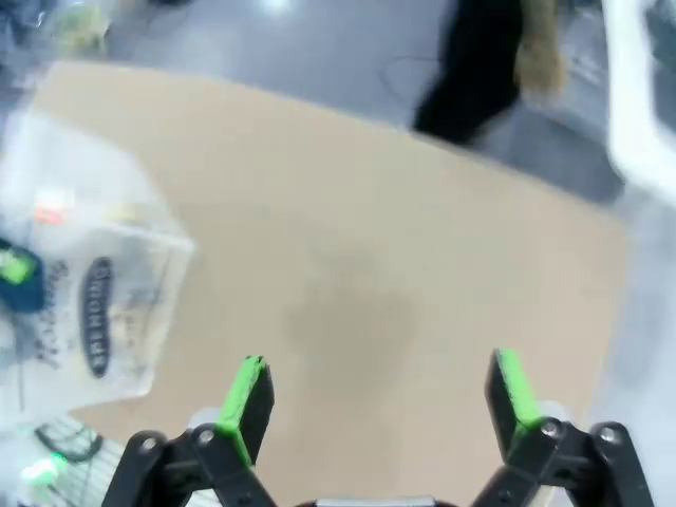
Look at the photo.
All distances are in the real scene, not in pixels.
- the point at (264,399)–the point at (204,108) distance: 21.2 in
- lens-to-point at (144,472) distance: 2.9 in
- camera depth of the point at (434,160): 20.5 in
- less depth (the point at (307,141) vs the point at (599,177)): the point at (307,141)
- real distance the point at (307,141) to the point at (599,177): 60.9 in
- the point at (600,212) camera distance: 19.9 in
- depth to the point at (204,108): 21.2 in
